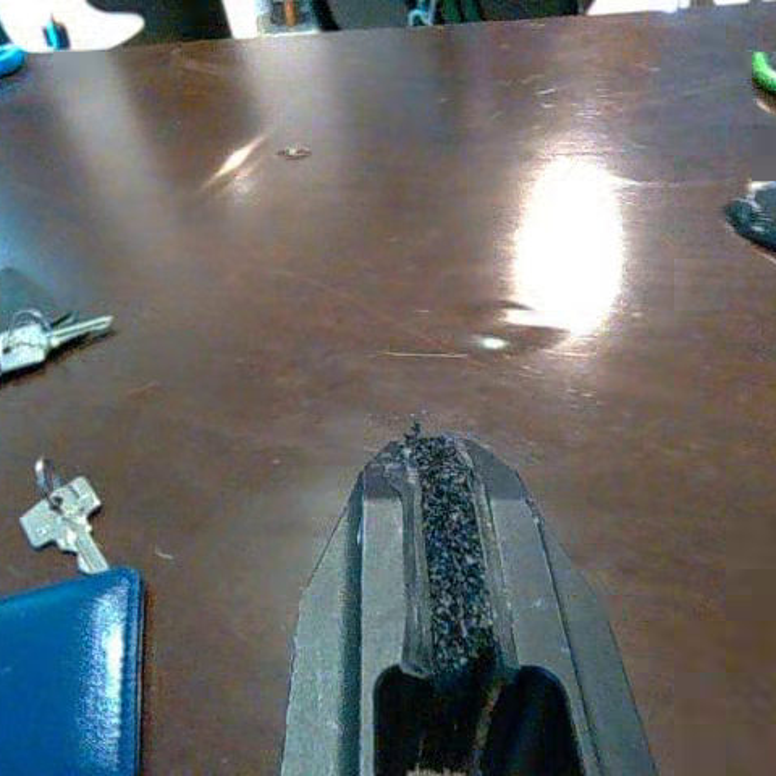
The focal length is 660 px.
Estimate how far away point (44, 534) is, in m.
0.202
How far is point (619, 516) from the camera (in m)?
0.178
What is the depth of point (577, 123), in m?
0.360
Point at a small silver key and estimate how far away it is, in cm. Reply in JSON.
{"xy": [57, 521], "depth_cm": 20.5}
